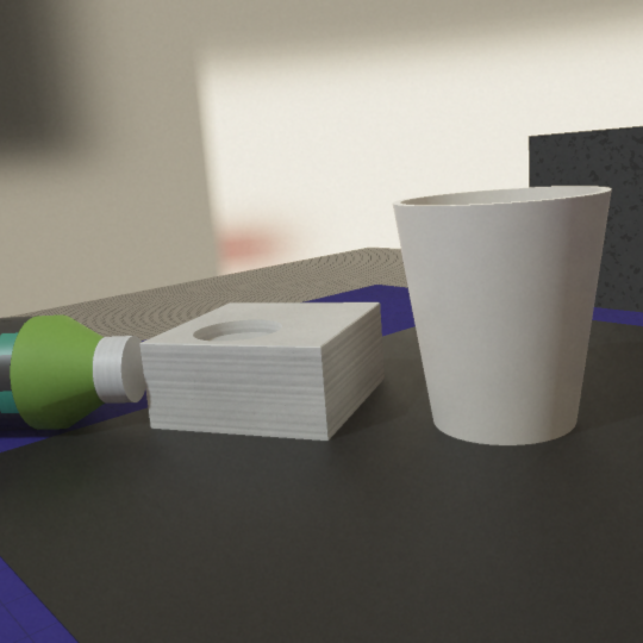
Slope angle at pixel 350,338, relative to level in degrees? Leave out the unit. 90
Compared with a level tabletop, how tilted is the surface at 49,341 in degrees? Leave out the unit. 48
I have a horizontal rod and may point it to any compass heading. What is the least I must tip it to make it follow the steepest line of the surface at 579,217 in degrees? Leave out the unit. 82
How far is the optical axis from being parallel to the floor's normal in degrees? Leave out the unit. 77
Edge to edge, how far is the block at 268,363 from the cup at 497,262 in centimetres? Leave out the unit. 3.1
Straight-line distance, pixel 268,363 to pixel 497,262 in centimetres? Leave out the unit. 10.1
